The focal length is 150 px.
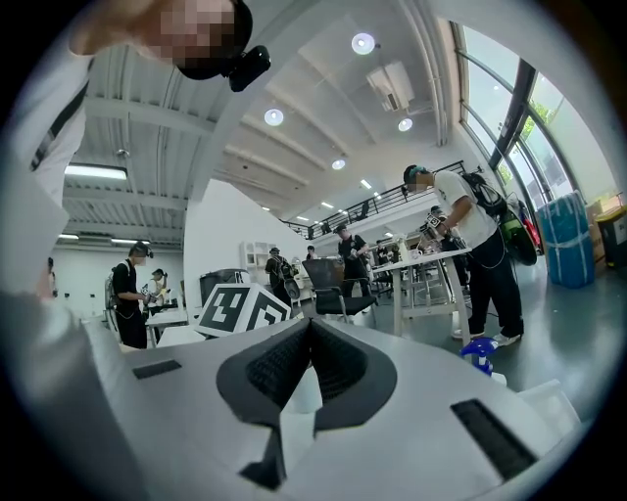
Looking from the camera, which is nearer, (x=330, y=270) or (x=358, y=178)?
(x=330, y=270)

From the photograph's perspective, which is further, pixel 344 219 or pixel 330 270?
pixel 344 219

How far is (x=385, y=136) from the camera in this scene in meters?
4.777

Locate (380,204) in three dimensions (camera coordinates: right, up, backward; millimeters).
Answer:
(2750, 1820, -5631)

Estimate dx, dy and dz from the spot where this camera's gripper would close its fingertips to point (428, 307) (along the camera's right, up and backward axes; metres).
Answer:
(0.704, -0.309, -0.621)

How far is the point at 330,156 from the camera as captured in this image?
5.901m

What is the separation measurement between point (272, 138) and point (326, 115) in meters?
2.044

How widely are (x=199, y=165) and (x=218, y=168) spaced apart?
4628 millimetres

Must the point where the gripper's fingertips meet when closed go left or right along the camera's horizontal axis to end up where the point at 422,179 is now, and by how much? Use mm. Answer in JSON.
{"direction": "right", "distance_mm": 895}

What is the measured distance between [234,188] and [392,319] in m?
4.551

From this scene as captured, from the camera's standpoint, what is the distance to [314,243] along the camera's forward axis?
23.963 feet

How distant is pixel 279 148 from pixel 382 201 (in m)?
4.648

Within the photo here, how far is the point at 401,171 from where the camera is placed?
484.3cm

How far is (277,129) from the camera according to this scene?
13.799ft

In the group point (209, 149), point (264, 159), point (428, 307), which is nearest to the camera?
point (428, 307)

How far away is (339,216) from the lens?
7284 mm

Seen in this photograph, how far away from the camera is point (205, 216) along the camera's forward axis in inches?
98.64

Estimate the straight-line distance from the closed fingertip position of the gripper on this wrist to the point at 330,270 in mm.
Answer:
1672

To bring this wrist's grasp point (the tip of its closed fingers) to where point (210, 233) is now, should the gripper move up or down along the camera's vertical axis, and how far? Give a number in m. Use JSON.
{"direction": "up", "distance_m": 0.344}

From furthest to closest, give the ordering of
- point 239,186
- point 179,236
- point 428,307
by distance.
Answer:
point 239,186 > point 179,236 > point 428,307

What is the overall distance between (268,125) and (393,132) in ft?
15.440

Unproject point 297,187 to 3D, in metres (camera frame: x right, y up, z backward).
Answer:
(-0.869, 3.239, -7.484)

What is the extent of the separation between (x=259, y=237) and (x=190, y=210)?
1837mm

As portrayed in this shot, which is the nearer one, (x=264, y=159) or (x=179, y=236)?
(x=179, y=236)

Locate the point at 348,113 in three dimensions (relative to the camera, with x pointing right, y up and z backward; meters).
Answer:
(1.166, 4.535, -3.887)

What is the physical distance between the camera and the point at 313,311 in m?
3.148

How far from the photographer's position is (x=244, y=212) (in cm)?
362.3
